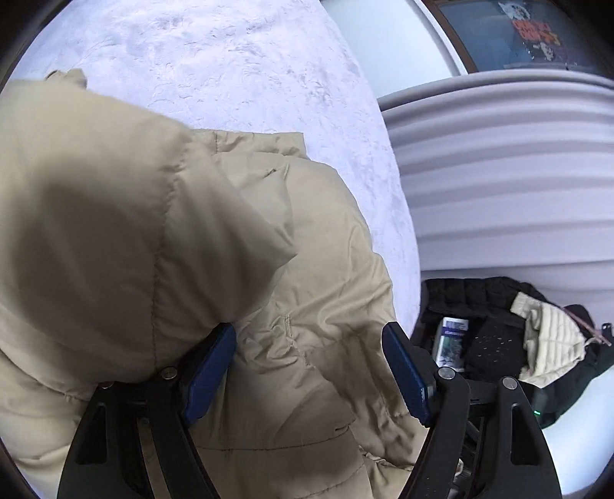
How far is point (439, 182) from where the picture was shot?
2.810ft

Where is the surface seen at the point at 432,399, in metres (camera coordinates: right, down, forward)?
(0.042, 0.046, 0.063)

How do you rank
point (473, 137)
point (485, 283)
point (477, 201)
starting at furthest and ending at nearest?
point (485, 283) → point (477, 201) → point (473, 137)

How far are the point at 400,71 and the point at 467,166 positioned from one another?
0.465 m

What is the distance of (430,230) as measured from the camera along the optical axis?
3.351 feet

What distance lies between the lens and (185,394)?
2.45 inches

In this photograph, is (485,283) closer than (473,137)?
No

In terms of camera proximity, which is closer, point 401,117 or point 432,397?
point 432,397

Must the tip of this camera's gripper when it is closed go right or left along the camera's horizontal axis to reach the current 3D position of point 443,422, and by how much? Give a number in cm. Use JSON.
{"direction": "right", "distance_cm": 3.8}

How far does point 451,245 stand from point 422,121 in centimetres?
60.7

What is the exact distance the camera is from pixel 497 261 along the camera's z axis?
0.942 m

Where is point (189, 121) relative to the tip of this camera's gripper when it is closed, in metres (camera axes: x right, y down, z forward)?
(-0.108, -0.162, 0.036)

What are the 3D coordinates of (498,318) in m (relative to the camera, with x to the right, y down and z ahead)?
(0.937, 0.271, 0.880)

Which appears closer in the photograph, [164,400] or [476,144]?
[164,400]

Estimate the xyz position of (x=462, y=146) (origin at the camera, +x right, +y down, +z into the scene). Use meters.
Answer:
(0.601, -0.457, 0.709)

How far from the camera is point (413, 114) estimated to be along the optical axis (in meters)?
0.723

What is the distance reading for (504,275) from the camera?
0.995m

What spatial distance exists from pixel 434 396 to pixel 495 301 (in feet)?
4.524

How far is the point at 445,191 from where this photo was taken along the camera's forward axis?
0.867 m

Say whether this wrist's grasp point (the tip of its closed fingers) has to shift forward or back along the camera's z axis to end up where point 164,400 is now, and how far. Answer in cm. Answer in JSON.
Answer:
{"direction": "back", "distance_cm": 7.4}

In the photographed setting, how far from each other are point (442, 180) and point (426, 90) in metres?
0.383

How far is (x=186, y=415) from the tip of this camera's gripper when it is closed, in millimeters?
85

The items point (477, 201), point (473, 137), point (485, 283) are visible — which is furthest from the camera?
point (485, 283)

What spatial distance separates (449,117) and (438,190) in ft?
1.069

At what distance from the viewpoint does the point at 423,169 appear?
0.852m

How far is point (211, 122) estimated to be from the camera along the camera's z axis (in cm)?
18.3

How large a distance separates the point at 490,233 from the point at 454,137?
481mm
